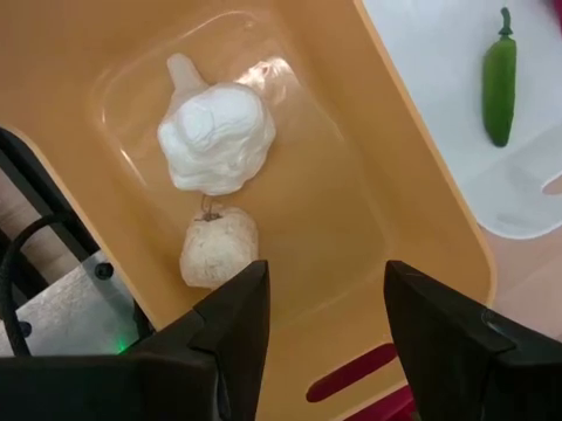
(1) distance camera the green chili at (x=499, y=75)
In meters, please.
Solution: roughly 0.199 m
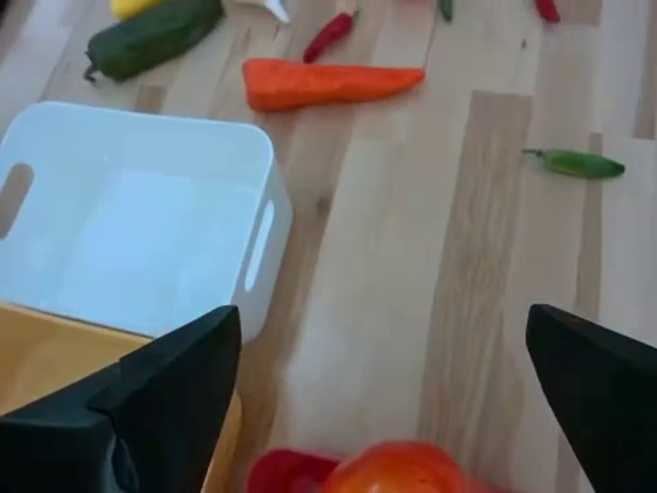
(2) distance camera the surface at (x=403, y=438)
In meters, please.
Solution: roughly 0.279 m
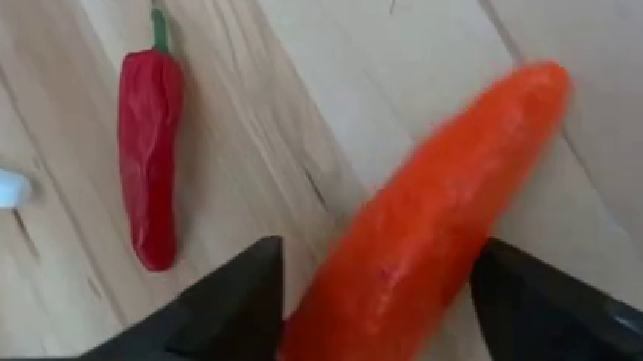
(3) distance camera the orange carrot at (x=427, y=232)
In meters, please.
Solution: roughly 0.086 m
